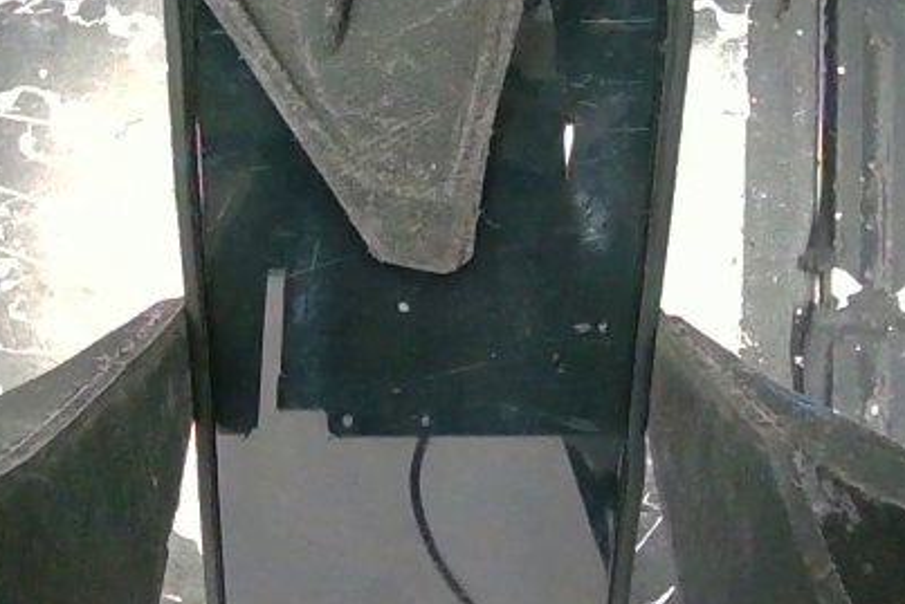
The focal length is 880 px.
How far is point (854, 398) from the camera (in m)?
0.312
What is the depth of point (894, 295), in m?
0.314
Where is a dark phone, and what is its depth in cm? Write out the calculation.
Location: (418, 438)
Opposite edges: (197, 347), (654, 320)
Span in the image = √((654 - 197)² + (347 - 320)²) = 458 px
Physical span ≈ 7.2 cm
Depth = focal length × physical span / span in the image = 880 × 7.2 / 458 = 13.8 cm
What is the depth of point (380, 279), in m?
0.136
